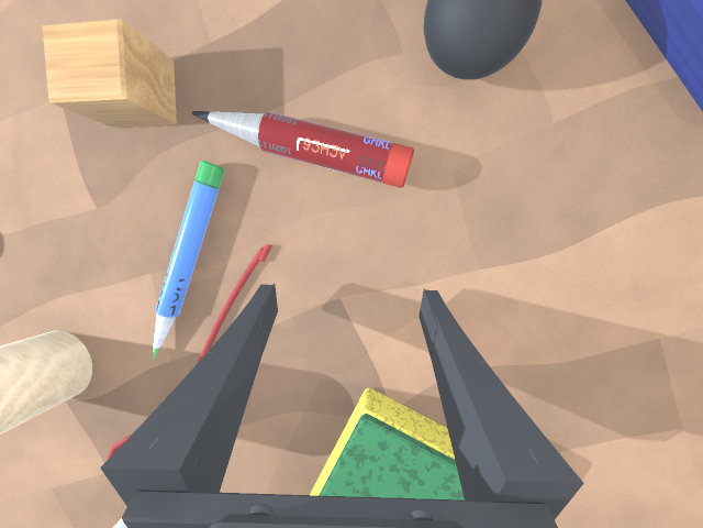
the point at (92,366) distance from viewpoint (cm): 18
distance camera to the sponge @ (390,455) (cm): 13
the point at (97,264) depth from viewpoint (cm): 18
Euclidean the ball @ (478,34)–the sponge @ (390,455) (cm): 17
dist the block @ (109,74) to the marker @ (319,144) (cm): 9
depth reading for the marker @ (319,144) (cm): 14
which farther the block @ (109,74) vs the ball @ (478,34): block
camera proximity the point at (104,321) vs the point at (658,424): point at (658,424)
